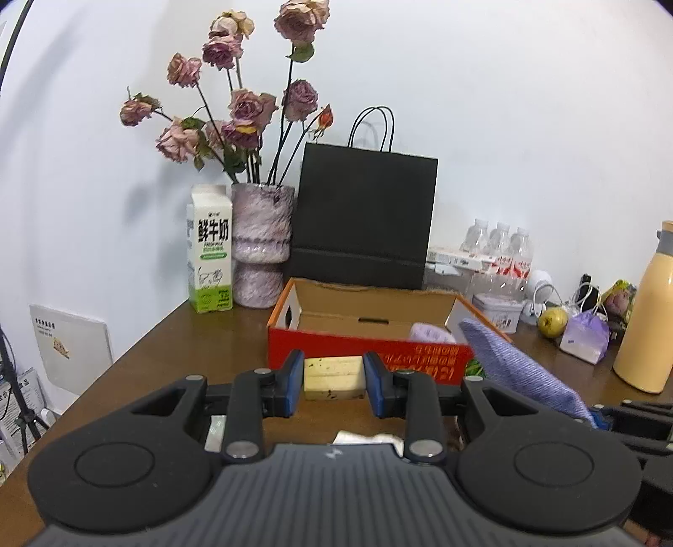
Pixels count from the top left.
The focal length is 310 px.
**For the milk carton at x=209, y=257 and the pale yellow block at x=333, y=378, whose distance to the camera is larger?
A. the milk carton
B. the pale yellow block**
A

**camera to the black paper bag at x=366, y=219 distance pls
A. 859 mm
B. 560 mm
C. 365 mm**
B

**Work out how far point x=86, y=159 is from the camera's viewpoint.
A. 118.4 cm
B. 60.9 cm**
B

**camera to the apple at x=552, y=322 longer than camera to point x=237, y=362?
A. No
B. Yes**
B

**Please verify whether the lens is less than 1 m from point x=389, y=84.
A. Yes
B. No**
A

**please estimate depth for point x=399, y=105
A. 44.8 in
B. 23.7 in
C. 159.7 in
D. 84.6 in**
B

